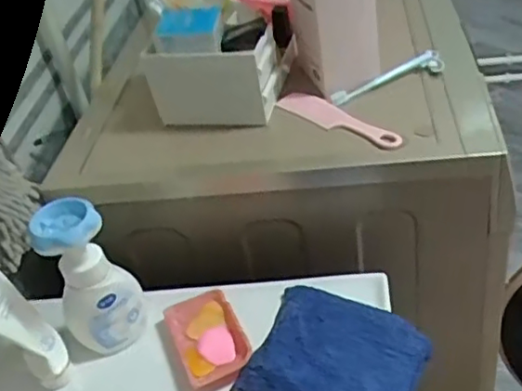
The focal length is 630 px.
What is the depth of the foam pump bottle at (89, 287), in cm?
70.7
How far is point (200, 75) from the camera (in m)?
0.828
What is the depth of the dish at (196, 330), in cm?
73.2
